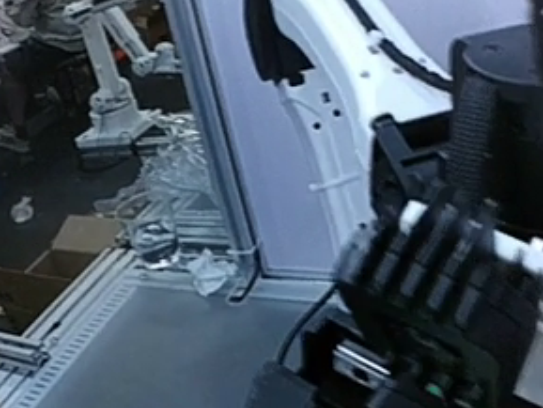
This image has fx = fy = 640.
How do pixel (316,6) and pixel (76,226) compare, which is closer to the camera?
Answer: Pixel (316,6)
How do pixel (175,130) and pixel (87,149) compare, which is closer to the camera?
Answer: Pixel (175,130)
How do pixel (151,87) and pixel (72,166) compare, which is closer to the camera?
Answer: Pixel (151,87)
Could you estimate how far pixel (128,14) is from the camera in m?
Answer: 1.27 meters
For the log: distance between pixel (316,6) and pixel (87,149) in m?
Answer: 1.09 meters
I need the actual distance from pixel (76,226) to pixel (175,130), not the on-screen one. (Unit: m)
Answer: 0.90 meters
